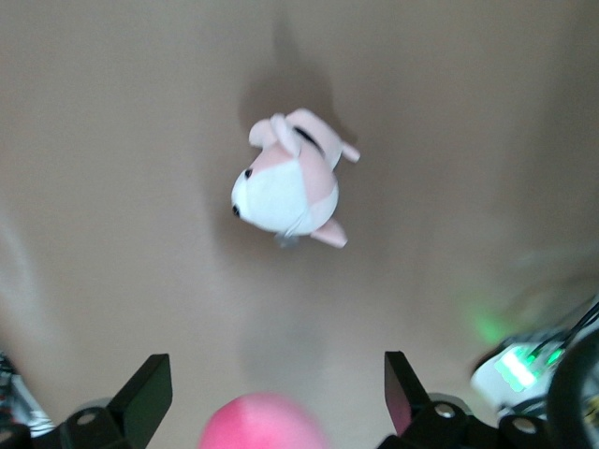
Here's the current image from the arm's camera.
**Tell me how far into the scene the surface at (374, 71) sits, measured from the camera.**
Approx. 47.2cm.

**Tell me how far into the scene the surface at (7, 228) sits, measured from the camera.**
Approx. 50.0cm.

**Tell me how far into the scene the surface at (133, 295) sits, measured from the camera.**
Approx. 59.2cm.

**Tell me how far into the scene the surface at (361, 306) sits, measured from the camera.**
Approx. 69.1cm.

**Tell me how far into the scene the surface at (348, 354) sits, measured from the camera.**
Approx. 76.4cm.

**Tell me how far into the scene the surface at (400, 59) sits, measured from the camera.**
Approx. 46.8cm.

